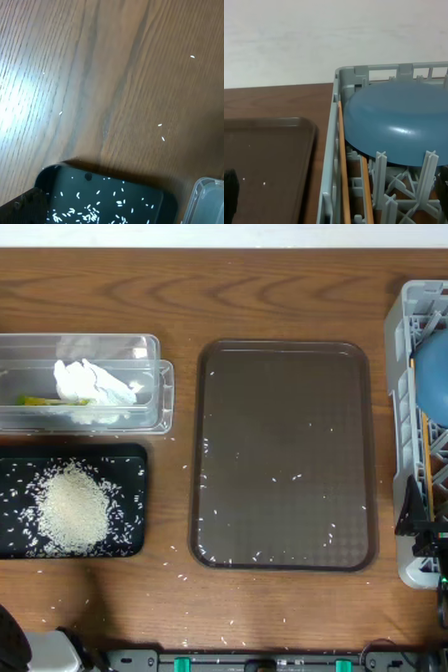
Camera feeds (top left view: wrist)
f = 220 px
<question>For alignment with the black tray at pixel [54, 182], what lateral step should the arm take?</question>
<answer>left 11.4 cm</answer>
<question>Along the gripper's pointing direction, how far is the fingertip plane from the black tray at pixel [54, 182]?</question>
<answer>approximately 16.4 cm</answer>
